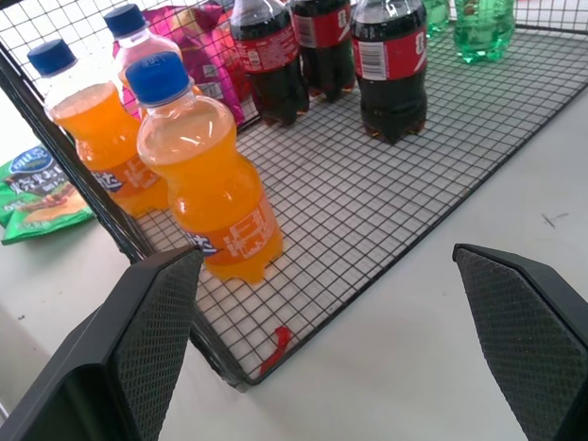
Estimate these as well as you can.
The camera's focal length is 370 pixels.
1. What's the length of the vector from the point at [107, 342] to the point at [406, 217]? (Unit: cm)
25.0 cm
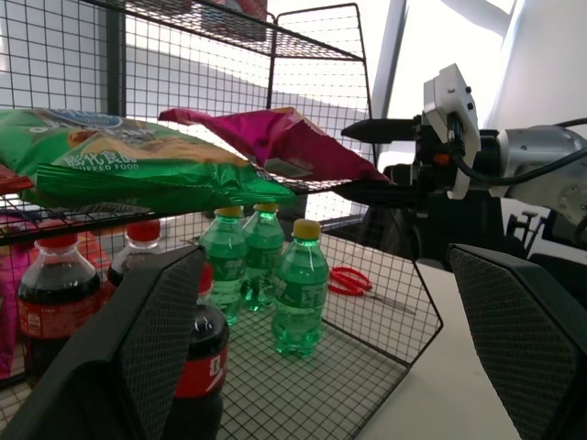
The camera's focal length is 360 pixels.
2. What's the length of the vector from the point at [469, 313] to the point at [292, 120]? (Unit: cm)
22.8 cm
